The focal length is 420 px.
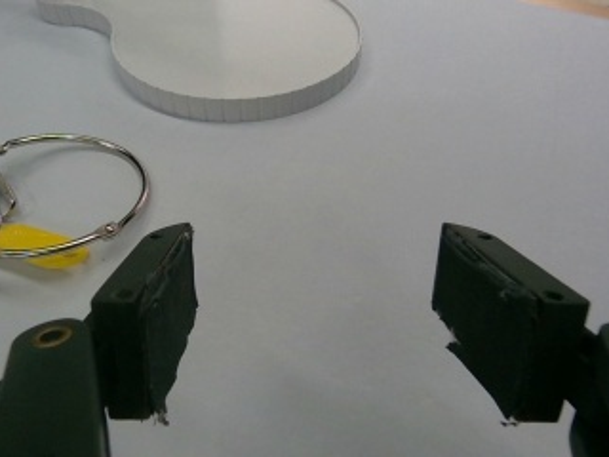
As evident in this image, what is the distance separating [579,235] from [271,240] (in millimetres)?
146

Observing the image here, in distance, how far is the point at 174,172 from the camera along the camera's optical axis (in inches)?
8.32

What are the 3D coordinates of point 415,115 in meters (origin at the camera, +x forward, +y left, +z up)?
(0.252, -0.066, 0.068)

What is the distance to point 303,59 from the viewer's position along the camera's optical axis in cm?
26.0

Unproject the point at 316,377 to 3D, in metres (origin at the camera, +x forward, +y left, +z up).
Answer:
(0.153, -0.004, -0.055)

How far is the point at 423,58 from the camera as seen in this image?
0.292 metres

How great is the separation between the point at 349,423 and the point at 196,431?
5.2 cm

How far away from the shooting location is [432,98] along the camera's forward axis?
264 mm

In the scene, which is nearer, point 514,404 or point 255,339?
point 514,404

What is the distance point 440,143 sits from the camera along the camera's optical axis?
0.780 feet

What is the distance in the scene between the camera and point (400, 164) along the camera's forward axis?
22.5cm

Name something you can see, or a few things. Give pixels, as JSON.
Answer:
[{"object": "big key ring", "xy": [56, 197]}]

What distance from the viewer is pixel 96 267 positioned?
0.174 metres

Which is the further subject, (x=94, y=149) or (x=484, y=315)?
(x=94, y=149)

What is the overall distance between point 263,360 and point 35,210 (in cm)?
13.3

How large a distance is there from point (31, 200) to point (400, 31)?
0.898 feet

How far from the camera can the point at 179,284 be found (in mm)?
86
